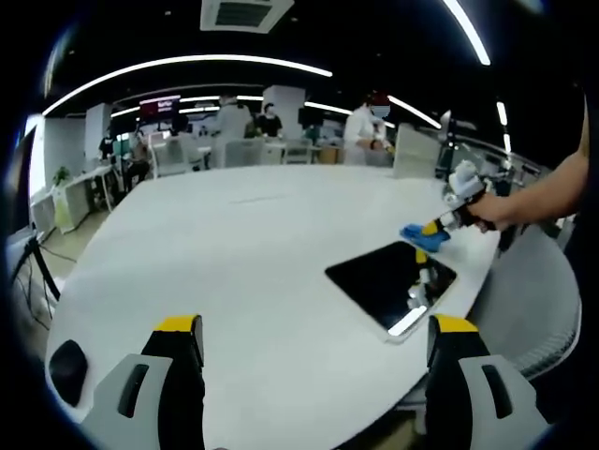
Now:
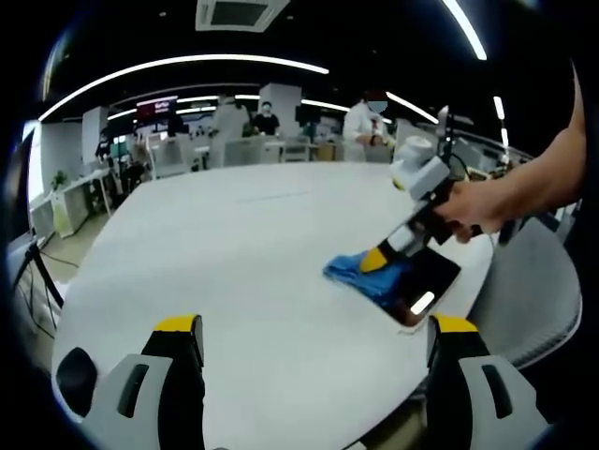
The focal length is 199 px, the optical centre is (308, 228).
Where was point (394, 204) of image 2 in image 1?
[394, 209]
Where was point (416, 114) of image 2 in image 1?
[418, 119]
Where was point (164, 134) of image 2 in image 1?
[166, 133]
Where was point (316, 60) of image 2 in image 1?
[320, 62]
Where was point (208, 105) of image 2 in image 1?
[212, 105]
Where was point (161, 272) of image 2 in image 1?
[159, 269]
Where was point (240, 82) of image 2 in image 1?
[243, 83]
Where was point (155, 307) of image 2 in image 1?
[152, 304]
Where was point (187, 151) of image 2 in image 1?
[189, 150]
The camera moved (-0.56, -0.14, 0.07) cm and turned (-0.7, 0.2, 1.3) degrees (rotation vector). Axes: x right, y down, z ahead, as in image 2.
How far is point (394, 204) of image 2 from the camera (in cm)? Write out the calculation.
In image 1: (394, 209)
Lens distortion: too large to triangulate
Depth by eye: about 65.0 cm
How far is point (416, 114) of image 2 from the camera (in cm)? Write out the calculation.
In image 1: (418, 119)
Lens distortion: too large to triangulate
Depth by eye: about 420.8 cm
